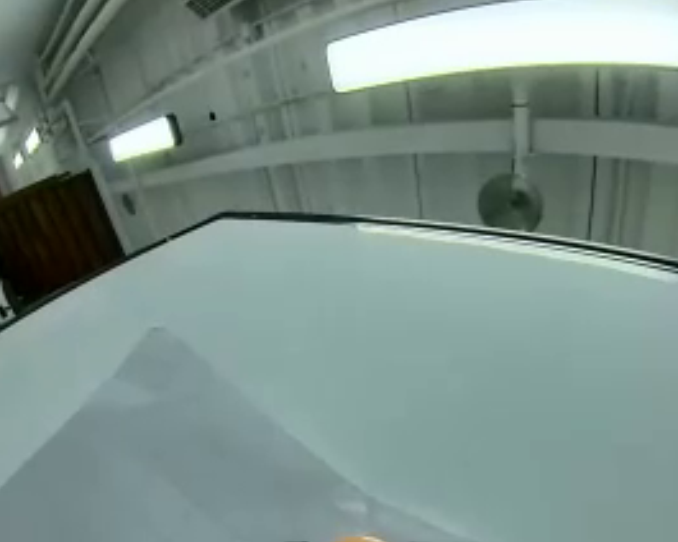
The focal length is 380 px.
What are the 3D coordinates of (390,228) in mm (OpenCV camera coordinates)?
(49, -42, 376)

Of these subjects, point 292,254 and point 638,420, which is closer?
point 638,420

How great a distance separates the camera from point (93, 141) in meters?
3.242

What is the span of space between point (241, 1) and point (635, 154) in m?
1.665

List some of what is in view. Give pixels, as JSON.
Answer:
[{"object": "paper", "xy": [134, 451]}]

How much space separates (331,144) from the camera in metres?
1.686

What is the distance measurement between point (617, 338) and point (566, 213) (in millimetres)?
1306

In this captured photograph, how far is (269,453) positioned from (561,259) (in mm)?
234

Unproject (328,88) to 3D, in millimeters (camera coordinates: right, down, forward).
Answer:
(-50, -808, 1674)

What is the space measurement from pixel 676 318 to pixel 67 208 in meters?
4.449

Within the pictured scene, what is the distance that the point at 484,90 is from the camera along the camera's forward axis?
49.65 inches

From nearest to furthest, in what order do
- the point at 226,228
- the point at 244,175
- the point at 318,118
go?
the point at 226,228 → the point at 318,118 → the point at 244,175

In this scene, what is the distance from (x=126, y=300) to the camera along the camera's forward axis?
0.360 meters

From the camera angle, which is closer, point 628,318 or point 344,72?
point 628,318

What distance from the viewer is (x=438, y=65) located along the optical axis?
1076 millimetres

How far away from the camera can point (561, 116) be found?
1151mm

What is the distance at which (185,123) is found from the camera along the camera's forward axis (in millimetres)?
2429

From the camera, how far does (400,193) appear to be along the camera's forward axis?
1659mm
